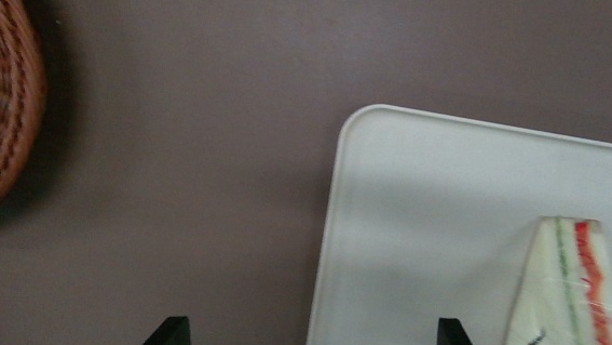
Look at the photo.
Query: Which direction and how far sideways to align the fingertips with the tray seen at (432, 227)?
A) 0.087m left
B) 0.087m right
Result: B
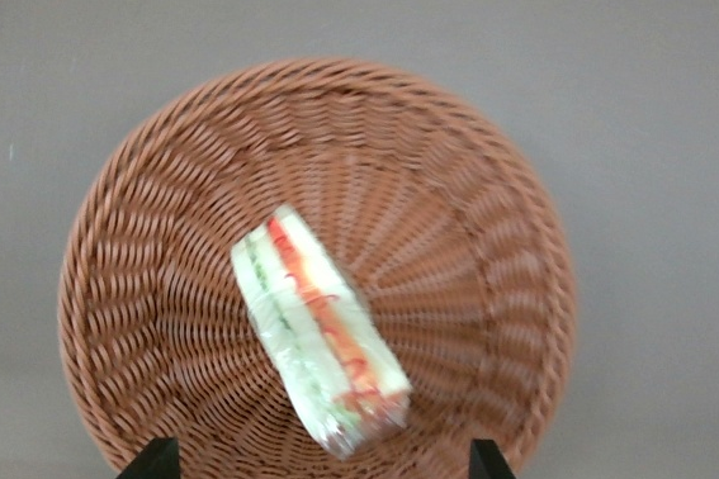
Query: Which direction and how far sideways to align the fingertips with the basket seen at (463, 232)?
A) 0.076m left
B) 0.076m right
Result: B
